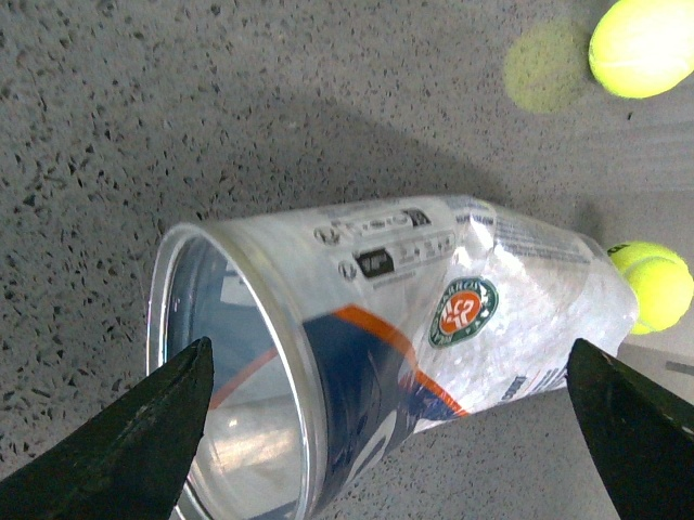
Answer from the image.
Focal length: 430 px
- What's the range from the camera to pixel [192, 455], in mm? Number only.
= 91
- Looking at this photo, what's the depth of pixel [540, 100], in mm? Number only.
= 269
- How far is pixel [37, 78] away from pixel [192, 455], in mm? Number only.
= 97
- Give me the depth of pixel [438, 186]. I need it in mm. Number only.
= 211
